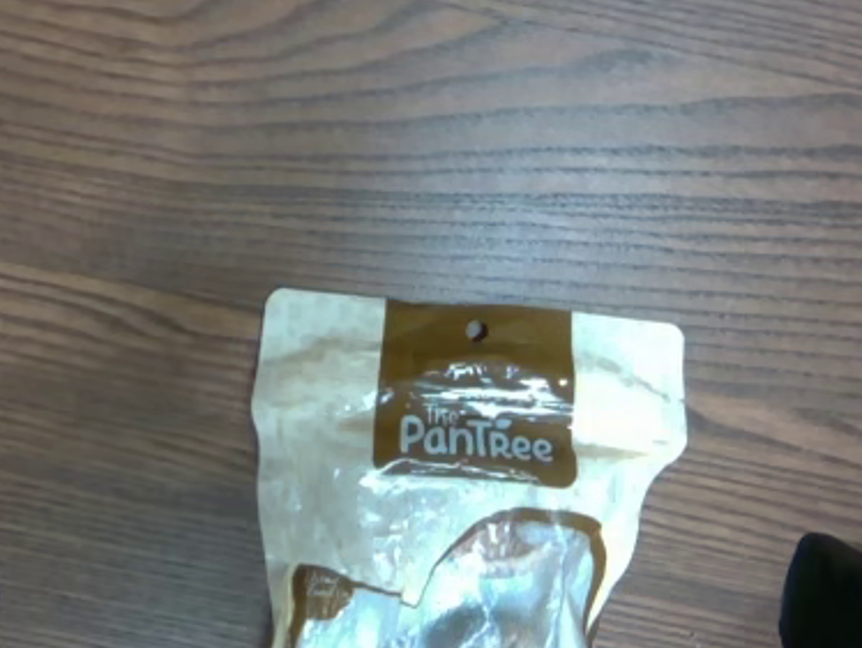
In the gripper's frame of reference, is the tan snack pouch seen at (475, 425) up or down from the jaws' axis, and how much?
down: 78 mm
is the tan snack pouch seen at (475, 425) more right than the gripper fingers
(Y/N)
Y
